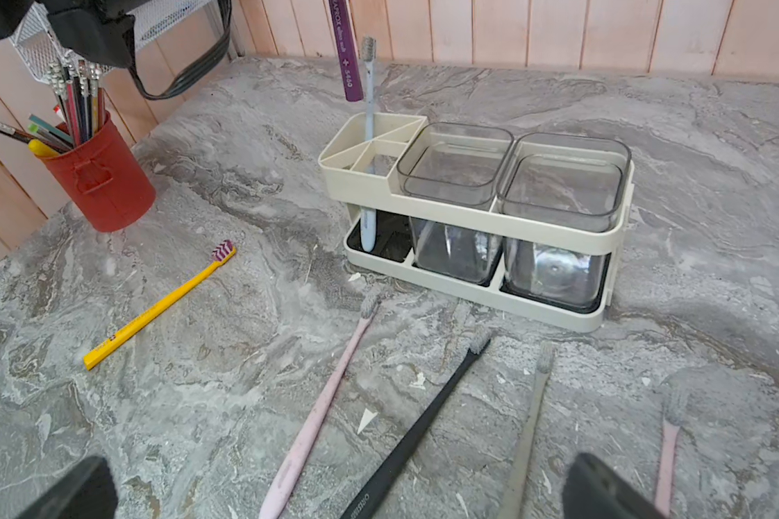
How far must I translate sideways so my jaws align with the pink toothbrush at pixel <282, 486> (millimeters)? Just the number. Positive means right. -44
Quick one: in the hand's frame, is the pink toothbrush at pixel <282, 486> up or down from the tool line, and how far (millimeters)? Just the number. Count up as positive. -219
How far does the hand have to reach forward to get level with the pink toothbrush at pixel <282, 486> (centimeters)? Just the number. 15
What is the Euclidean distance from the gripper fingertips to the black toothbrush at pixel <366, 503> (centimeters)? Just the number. 25
